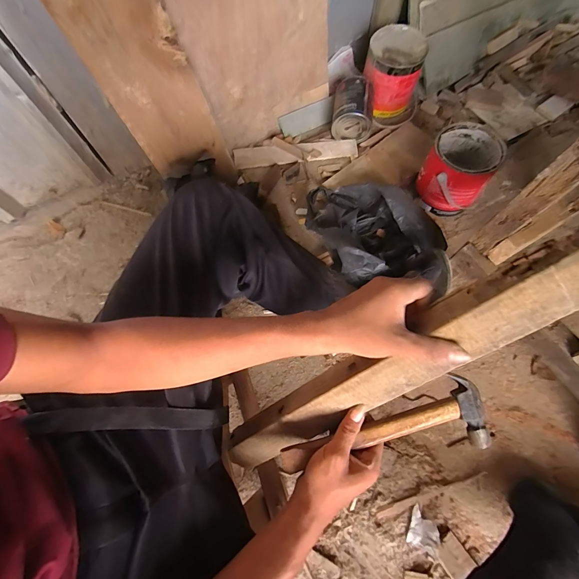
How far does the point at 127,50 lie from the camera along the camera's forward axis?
545 mm

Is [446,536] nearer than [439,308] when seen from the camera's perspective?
No

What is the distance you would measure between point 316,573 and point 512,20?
59.94 inches

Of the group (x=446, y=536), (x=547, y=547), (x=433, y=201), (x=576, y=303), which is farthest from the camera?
(x=433, y=201)

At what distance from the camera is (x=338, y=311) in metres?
0.31

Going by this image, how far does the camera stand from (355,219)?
2.479ft

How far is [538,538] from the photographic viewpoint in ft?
1.55

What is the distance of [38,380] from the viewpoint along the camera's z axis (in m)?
0.26

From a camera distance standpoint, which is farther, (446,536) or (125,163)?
(125,163)

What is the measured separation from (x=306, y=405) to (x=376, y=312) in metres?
0.16

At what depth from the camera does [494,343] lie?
0.942 feet

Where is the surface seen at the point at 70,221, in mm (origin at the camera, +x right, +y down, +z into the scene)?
(-633, -196, 882)

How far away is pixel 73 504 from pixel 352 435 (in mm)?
290

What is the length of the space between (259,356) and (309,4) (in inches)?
31.93

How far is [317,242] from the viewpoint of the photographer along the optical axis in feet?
2.56

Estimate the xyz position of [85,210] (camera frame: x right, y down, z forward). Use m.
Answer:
(-0.597, -0.232, 0.894)

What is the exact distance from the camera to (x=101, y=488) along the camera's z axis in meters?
0.31

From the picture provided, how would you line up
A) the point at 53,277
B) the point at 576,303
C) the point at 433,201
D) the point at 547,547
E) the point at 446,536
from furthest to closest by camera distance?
the point at 53,277 > the point at 433,201 > the point at 446,536 > the point at 547,547 > the point at 576,303

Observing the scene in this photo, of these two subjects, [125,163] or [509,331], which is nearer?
[509,331]

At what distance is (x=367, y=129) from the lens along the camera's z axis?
85.6 cm

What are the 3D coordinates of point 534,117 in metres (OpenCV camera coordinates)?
(0.721, -0.505, 0.898)

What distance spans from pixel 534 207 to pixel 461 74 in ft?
2.50

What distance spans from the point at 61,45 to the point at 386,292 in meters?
0.82
